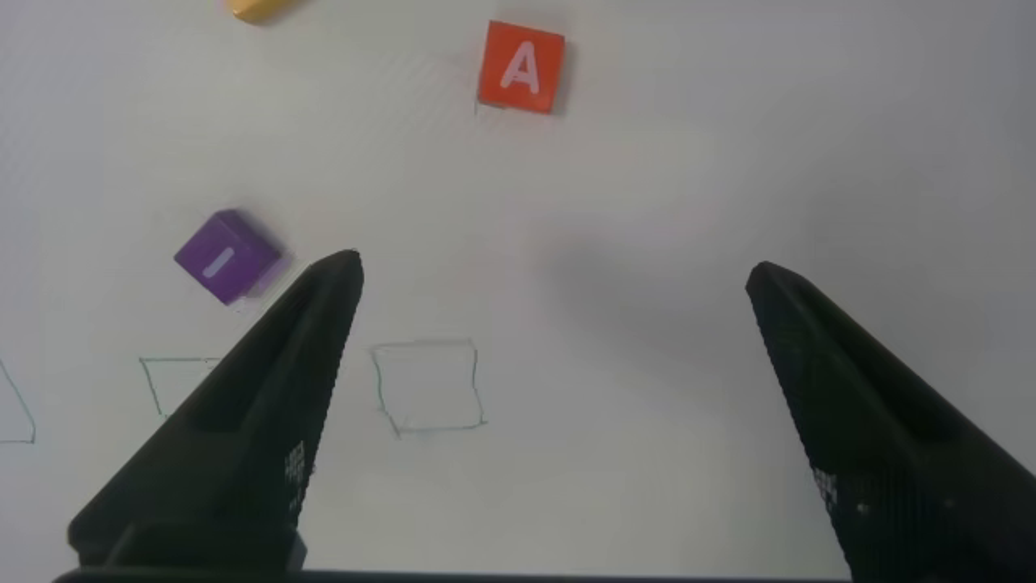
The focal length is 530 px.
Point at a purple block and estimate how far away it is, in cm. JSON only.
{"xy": [229, 256], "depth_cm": 22.2}
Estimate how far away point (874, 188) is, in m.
0.239
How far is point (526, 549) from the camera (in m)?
0.291
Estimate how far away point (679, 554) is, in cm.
29.6
